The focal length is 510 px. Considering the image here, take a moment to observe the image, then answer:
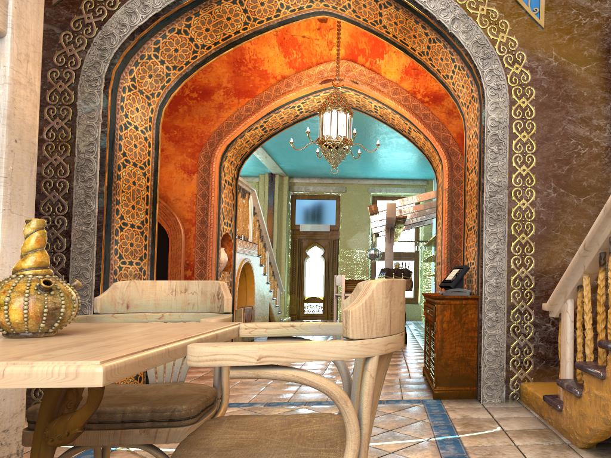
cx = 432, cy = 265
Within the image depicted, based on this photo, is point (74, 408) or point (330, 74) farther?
point (330, 74)

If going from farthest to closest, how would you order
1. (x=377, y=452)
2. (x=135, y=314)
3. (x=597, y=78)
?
(x=597, y=78) > (x=377, y=452) > (x=135, y=314)

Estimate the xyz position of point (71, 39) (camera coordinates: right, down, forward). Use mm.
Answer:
(-3390, -2127, 4785)

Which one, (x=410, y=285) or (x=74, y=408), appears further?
(x=410, y=285)

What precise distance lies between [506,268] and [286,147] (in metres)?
8.92

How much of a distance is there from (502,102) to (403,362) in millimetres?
3992

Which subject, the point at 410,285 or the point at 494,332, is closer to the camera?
the point at 494,332

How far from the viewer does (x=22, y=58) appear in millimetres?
2812

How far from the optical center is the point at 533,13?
5.17 meters

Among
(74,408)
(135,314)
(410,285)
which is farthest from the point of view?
(410,285)

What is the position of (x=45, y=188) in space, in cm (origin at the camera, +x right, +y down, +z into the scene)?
(-356, -72, 472)

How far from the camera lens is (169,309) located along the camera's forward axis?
2625 mm

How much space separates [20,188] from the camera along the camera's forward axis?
2.82 meters

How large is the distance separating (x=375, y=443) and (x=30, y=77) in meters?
3.13

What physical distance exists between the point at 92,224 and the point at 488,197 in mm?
3692

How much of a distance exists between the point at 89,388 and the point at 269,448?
508 millimetres

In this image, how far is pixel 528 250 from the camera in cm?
510

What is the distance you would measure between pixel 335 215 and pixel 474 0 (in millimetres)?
11416

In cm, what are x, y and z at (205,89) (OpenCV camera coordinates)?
(-355, -278, 800)

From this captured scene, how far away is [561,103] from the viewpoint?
5194 millimetres

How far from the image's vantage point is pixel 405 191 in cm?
1600

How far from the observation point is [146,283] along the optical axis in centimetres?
259

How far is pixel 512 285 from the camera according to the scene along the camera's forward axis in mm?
5074
